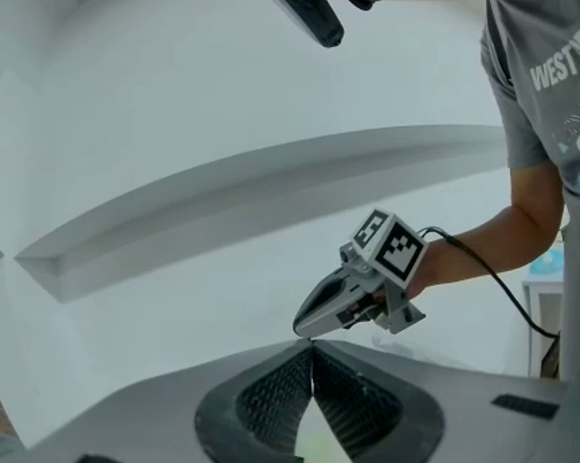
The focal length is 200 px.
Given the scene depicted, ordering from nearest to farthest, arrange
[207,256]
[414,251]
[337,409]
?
[337,409], [414,251], [207,256]

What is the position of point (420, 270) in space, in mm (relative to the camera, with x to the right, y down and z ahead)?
(189, 57, 256)

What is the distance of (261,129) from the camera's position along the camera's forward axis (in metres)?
0.383

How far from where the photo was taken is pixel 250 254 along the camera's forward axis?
50.3cm

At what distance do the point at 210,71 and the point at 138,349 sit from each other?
0.728 m

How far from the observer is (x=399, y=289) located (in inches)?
8.84

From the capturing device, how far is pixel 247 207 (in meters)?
0.508

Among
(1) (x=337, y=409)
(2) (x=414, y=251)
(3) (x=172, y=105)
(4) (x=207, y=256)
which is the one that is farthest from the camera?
(4) (x=207, y=256)

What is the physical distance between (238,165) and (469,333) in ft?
3.103

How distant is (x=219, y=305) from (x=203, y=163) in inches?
13.32

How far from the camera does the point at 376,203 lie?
21.17 inches

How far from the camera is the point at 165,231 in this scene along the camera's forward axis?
1.611 ft

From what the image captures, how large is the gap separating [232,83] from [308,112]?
17.4 centimetres

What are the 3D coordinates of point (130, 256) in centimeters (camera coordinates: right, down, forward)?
(-42.9, 6.6, 47.8)

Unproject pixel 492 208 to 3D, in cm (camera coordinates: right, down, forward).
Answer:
(80.0, -9.7, 58.1)

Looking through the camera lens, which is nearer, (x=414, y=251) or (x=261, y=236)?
(x=414, y=251)

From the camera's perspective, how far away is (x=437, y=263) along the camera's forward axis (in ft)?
0.817

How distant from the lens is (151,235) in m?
0.487

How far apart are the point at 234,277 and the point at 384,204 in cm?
45.5

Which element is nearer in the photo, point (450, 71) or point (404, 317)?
point (404, 317)

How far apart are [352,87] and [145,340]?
83.4 cm

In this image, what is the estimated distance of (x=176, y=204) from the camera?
49.7cm
